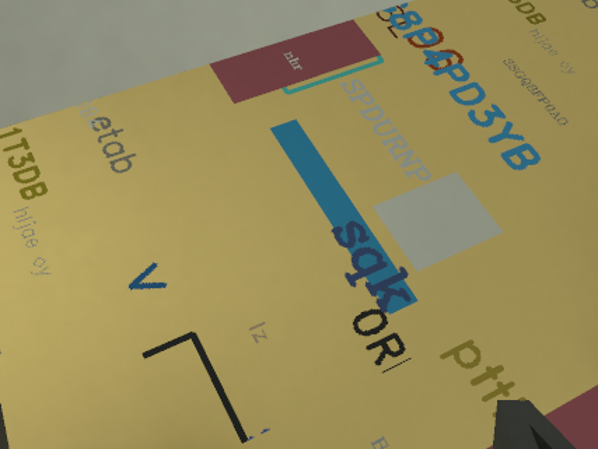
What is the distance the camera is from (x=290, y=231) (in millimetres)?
254

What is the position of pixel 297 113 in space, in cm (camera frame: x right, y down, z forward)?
(-0.1, -4.0, 28.2)

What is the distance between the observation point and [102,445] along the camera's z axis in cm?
21.3

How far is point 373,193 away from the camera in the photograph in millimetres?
265

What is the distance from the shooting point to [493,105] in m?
0.292

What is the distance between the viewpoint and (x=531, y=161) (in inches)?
10.96

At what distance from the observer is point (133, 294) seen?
0.781 ft

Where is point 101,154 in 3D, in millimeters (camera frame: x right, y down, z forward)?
(-67, -24, 266)

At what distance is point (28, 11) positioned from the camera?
1436 millimetres

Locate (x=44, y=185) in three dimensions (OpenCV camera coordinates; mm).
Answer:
(-83, -13, 257)

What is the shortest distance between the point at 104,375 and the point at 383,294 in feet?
0.283

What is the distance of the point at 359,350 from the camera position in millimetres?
233

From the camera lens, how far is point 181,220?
25.4 cm

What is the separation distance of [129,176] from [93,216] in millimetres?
19
